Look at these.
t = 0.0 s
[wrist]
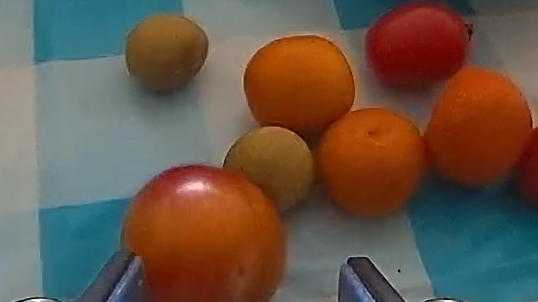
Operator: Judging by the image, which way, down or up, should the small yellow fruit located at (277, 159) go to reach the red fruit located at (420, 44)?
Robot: Up.
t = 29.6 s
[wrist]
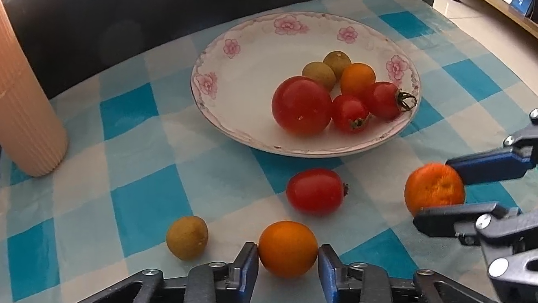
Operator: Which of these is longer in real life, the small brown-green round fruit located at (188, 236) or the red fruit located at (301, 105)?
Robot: The red fruit.
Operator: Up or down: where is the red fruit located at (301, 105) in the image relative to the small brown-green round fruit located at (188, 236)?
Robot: Up.
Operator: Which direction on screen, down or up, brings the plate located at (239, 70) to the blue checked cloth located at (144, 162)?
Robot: Down.
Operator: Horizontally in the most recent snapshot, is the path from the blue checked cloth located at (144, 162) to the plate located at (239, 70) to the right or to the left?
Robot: Right.
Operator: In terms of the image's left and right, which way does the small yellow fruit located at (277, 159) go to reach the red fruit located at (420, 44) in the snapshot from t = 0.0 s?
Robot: Right.
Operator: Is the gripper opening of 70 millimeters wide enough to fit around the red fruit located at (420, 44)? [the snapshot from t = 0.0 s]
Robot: Yes.
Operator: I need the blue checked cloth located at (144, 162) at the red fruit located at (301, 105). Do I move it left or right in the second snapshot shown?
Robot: Right.
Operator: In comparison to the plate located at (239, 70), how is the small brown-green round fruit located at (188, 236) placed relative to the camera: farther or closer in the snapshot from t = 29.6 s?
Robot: Closer.
